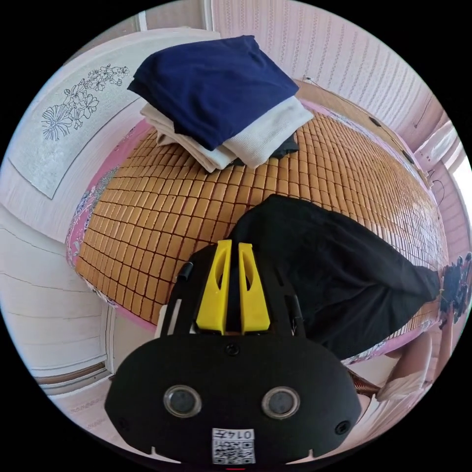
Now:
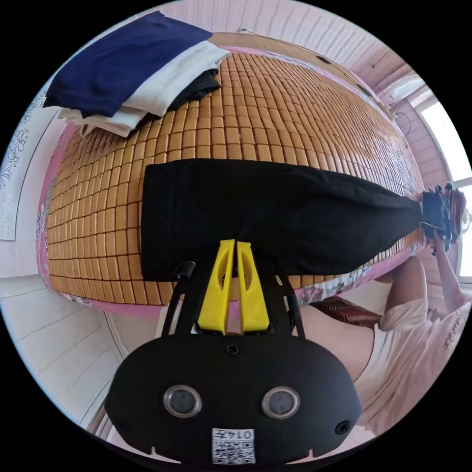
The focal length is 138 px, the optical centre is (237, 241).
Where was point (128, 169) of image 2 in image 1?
[205, 205]
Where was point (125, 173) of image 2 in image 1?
[201, 208]
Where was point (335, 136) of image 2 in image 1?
[383, 218]
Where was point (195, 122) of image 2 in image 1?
[275, 183]
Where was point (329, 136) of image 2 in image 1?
[378, 218]
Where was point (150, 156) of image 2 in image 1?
[230, 202]
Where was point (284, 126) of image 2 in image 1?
[346, 206]
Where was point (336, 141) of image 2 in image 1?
[382, 223]
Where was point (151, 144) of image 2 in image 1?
[232, 190]
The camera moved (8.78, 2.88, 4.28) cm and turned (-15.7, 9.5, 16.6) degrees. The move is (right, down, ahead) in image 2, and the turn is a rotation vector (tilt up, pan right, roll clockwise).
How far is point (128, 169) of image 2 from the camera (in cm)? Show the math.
In image 1: (205, 205)
Lens distortion: too large to triangulate
Depth by eye ≈ 23.2 cm
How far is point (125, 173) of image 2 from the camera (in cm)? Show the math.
In image 1: (201, 208)
Lens distortion: too large to triangulate
Depth by eye ≈ 23.1 cm
